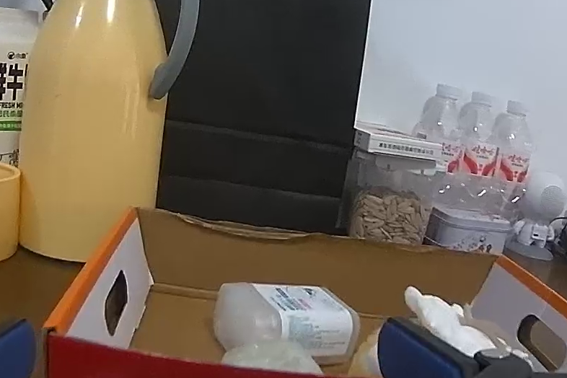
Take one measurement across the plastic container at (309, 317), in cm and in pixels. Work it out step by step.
Real size ~ 10.0 cm
Edge pixels: (215, 309), (359, 331)
Apparent size = sqrt((359 - 215)**2 + (331 - 309)**2) = 146 px
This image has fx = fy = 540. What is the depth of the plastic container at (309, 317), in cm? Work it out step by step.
Distance from the camera = focal length * real size / apparent size = 540 * 10.0 / 146 = 37.0 cm
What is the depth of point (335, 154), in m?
0.627
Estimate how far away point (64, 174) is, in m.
0.473
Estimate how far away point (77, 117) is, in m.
0.464
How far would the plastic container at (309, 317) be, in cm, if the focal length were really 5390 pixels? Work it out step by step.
Distance from the camera = focal length * real size / apparent size = 5390 * 10.0 / 146 = 369.2 cm
